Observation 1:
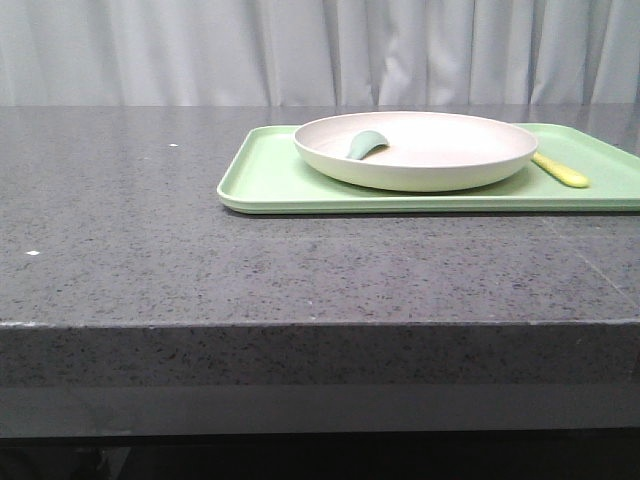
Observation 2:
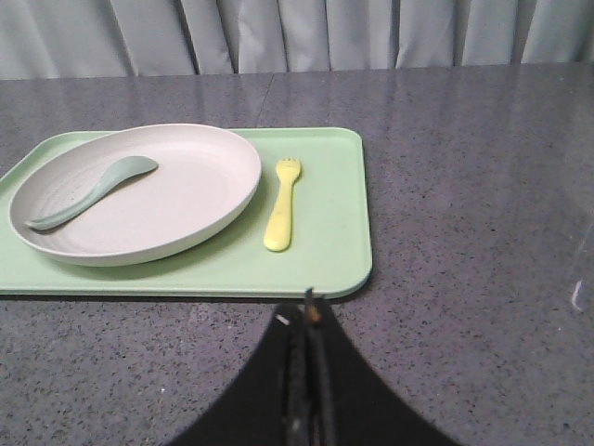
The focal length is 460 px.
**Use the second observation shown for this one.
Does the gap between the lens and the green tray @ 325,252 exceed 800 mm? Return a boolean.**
false

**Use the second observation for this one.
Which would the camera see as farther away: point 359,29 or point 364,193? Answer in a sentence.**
It would be point 359,29.

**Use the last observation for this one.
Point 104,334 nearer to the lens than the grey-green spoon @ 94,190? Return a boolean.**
true

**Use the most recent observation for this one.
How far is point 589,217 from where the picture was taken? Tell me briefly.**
Depth: 389 mm.

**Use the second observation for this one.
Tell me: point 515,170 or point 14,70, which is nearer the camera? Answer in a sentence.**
Point 515,170 sits closer.

